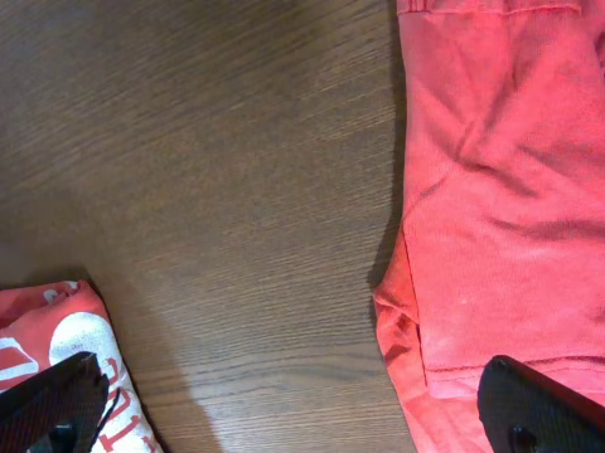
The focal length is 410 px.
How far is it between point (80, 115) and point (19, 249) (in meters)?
0.118

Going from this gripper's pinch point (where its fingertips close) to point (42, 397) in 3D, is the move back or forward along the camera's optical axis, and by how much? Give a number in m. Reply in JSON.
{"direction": "back", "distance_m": 0.024}

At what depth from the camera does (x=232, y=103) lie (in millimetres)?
220

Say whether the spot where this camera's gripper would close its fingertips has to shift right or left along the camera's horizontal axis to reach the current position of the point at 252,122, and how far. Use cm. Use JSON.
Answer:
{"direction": "left", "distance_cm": 2.4}

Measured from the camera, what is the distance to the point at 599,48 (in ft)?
0.541

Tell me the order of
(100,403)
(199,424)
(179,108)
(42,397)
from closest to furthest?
(42,397)
(100,403)
(179,108)
(199,424)

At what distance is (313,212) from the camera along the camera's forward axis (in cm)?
22.4

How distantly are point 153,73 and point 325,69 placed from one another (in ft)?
0.327

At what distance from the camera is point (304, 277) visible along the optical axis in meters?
0.235

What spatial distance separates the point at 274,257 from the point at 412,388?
0.106 metres

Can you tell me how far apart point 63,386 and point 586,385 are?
0.227 metres

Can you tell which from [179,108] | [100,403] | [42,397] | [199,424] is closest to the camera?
[42,397]

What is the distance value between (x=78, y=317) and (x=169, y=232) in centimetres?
8.5

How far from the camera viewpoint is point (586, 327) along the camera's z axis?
0.194 meters

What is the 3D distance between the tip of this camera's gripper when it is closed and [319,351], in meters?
0.155

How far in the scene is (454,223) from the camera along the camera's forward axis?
0.196 m

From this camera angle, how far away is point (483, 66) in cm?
17.5

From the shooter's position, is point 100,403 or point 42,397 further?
point 100,403

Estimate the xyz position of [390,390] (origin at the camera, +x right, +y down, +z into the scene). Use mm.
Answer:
(51, 95, 238)

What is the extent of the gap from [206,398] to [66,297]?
11.6 cm

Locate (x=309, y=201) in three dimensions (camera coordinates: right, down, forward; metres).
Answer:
(0.004, -0.013, 0.223)

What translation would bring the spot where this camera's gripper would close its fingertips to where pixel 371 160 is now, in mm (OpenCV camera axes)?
(37, -68, 113)

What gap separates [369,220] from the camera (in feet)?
0.710

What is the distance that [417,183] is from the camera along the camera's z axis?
195 millimetres

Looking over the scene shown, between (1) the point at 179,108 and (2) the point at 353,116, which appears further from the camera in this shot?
(1) the point at 179,108

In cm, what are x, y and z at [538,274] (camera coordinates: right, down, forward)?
(11.1, 2.3, 19.5)

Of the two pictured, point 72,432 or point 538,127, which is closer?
point 72,432
